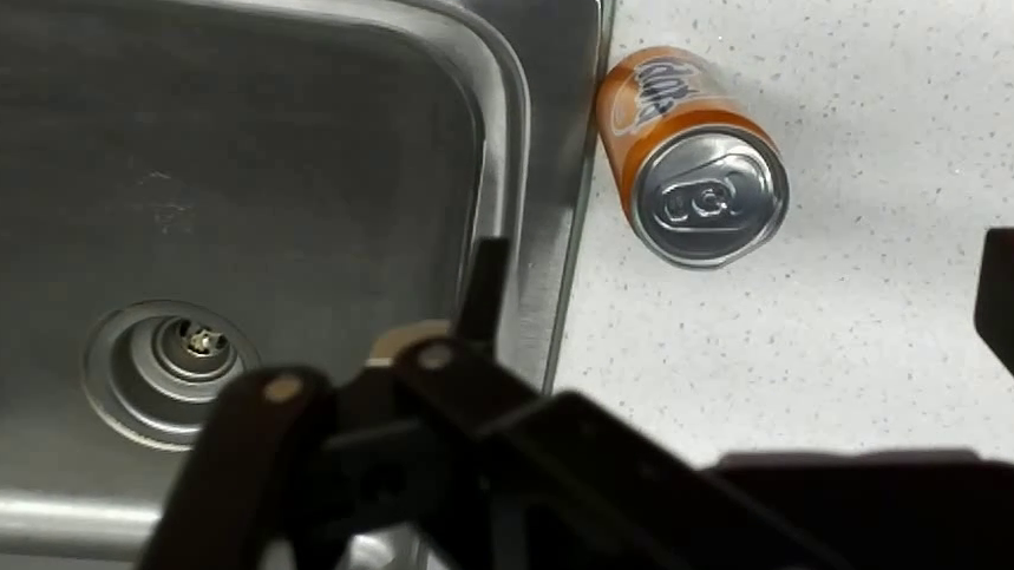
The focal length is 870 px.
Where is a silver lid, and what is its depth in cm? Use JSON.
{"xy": [711, 182], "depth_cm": 28.7}
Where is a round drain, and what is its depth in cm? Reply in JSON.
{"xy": [165, 353], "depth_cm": 59.0}
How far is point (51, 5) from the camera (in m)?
0.469
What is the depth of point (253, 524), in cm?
8.7
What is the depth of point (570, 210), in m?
0.406
